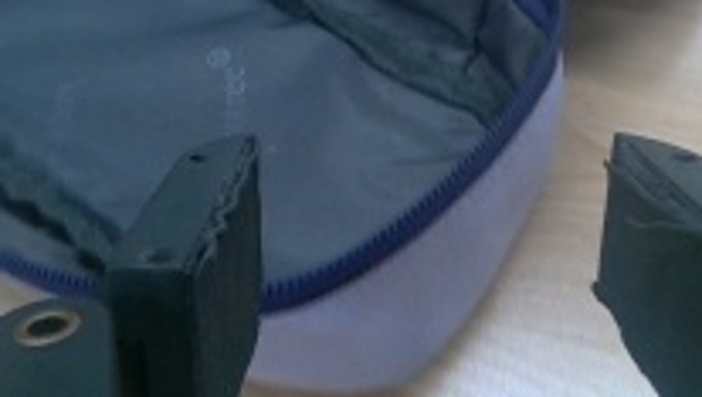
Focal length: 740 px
If I'm looking through this camera, how far away is the spot at (476, 293)?
about 6.4 inches
Depth of the spot at (157, 385) from the viewer?
about 2.9 inches
Which has the larger depth value, the spot at (595, 15) or the spot at (608, 374)?
the spot at (595, 15)
Compute the depth of the spot at (517, 259) in camera coordinates.
about 6.9 inches
How far is the spot at (608, 374) located from the spot at (595, 15)?
about 4.2 inches
How far away from the viewer does the spot at (551, 259) sit?
about 6.9 inches
